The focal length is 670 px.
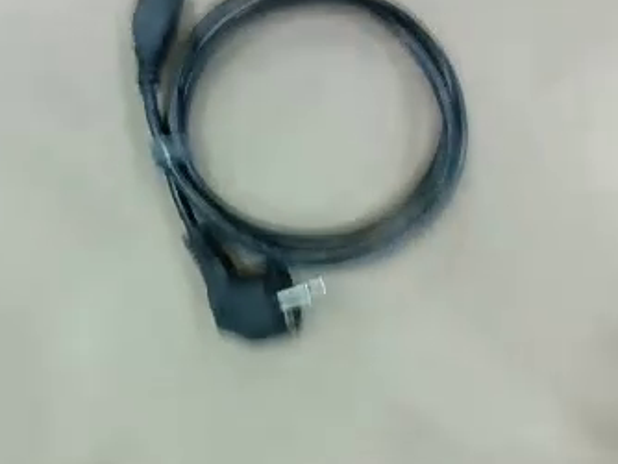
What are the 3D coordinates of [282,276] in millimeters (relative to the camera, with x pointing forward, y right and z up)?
(309, -12, -21)

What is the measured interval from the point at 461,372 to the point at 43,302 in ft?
0.712

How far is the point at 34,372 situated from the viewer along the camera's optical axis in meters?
0.324

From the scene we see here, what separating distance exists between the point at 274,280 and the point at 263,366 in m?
0.049

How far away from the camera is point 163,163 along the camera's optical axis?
0.307m

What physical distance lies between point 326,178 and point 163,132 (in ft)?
0.266

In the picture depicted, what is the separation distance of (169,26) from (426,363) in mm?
207

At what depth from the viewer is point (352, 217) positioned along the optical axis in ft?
1.061

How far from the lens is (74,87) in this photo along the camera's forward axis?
0.325 metres

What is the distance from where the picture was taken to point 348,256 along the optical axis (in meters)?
0.313

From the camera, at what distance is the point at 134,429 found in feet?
1.059

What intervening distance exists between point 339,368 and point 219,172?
113 mm

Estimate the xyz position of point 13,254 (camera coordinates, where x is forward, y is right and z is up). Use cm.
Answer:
(32.5, -15.4, -0.9)

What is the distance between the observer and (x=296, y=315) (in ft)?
1.021

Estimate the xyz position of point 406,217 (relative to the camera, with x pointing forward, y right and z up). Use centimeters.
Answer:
(31.2, 4.6, 0.7)

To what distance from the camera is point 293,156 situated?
32.4 centimetres

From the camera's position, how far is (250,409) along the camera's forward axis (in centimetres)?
32.3

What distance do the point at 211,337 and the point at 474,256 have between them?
13.6cm
